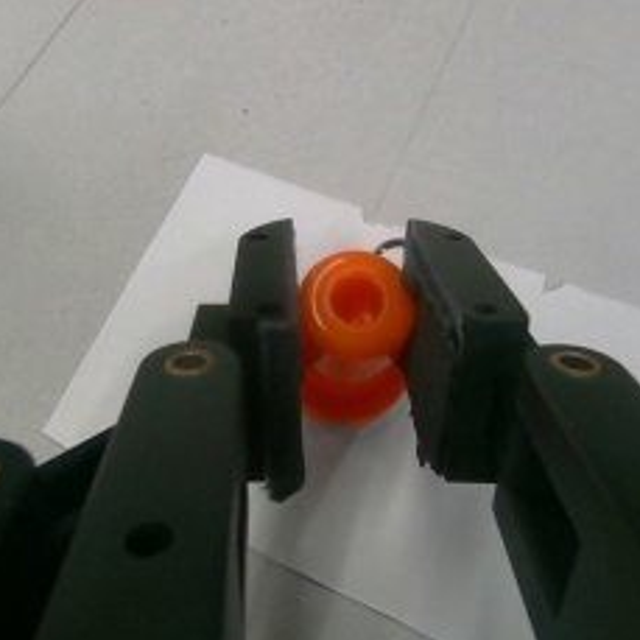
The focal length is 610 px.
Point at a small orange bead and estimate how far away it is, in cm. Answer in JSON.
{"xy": [353, 297], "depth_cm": 10.2}
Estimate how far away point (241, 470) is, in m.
0.07
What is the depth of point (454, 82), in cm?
14.5
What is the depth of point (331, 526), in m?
0.11
